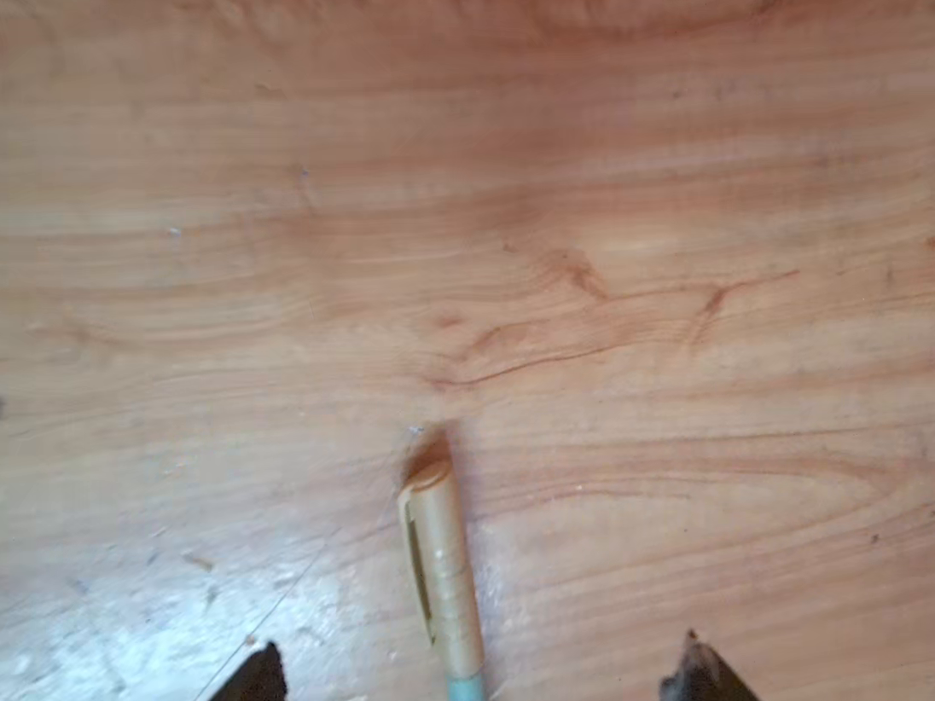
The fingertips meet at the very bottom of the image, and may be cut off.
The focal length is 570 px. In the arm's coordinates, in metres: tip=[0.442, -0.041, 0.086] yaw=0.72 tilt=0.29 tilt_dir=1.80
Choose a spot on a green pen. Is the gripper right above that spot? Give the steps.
Green pen: pixel (428, 503)
Where the gripper would land: (445, 512)
Error right in the image ≈ -0.004 m
Error up in the image ≈ 0.003 m
Image right, in the arm's axes = (cos(yaw), sin(yaw)) = (cos(0.72), sin(0.72)) = (0.752, 0.659)
Image up, in the arm's axes = (-sin(yaw), cos(yaw)) = (-0.659, 0.752)
Move = error right × image right + error up × image up = -0.004 × (0.752, 0.659) + 0.003 × (-0.659, 0.752) = (-0.005, 0.000) m
New position = tip + move = (0.442, -0.041) + (-0.005, 0.000) = (0.437, -0.041) m
Length of the move = √((-0.005)² + 0.000²) = 0.005 m
Lined up (within 0.02 m)? 0.005 < 0.02, so yes
